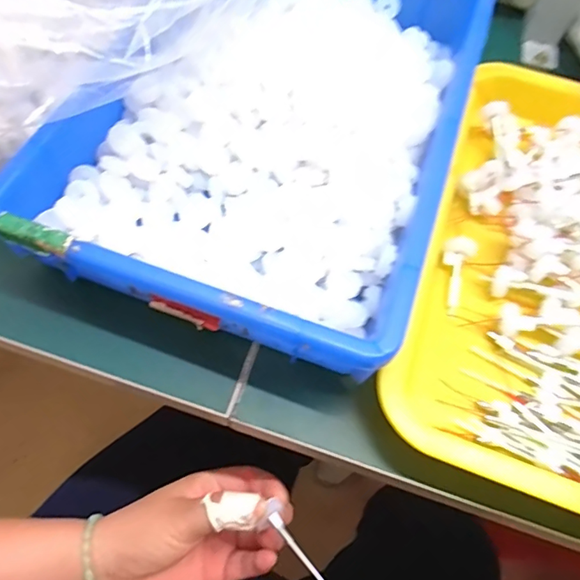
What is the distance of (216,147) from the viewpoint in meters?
0.351

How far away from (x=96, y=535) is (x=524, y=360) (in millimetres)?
291

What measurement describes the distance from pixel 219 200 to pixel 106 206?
0.245 ft

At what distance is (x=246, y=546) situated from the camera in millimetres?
341

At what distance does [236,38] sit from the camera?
14.56 inches

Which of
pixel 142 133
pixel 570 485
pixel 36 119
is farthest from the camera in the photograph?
pixel 142 133

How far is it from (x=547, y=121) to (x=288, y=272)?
0.258m

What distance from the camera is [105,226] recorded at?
31.1cm

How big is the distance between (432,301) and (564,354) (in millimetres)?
84

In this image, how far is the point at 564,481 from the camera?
0.271m

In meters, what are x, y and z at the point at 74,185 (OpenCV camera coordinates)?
(-0.142, -0.069, 0.319)

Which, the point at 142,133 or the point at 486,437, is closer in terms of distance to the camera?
the point at 486,437

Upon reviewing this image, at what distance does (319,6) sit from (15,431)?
0.922 meters

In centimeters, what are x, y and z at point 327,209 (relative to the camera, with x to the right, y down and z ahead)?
(2.4, -5.3, 33.2)

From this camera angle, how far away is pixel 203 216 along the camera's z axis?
336 mm

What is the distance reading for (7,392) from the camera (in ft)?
3.125

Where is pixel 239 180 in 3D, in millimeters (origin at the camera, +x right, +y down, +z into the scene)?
(-36, -76, 346)

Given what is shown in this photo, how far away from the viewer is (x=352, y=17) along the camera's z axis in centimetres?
42.5

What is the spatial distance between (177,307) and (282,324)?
0.264 feet

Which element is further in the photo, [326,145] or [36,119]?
[326,145]

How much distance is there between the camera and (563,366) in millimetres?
316

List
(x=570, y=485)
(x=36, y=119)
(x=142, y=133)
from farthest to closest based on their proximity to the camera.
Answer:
(x=142, y=133) → (x=36, y=119) → (x=570, y=485)

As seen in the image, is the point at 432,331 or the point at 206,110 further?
the point at 206,110
